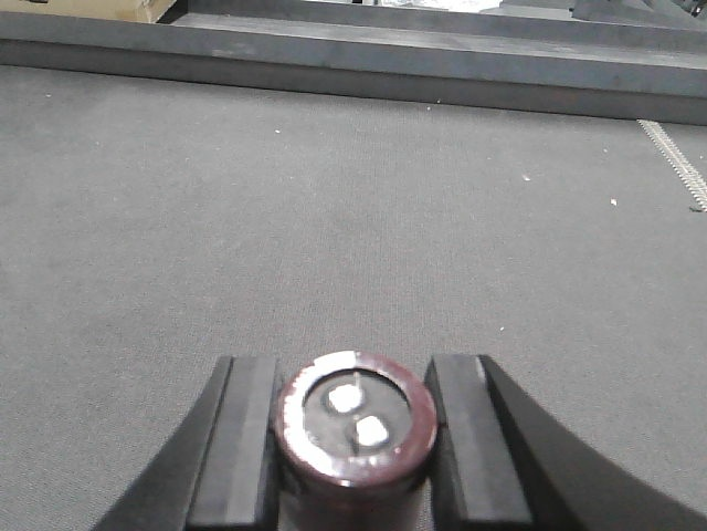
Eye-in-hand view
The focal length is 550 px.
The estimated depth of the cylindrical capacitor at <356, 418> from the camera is 3.6 in.
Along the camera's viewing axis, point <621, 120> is 31.0 in out.
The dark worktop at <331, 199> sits 23.4 in from the camera.
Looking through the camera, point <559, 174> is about 26.2 in away.
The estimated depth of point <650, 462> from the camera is 14.9 in.
